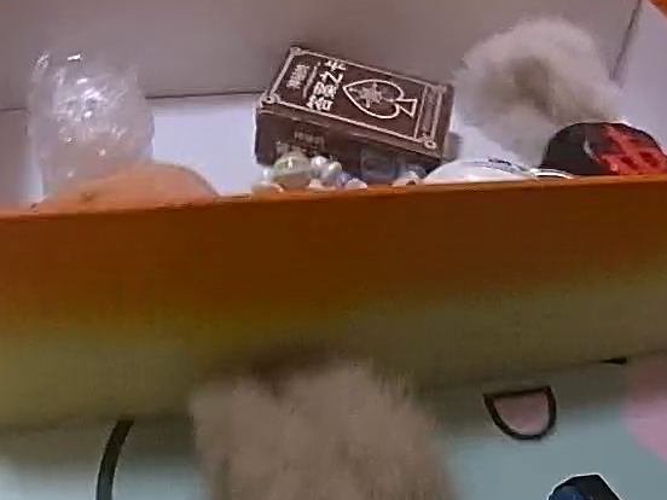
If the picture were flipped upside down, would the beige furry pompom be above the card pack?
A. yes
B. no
A. yes
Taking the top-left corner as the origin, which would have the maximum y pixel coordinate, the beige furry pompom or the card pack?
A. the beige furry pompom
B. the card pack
A. the beige furry pompom
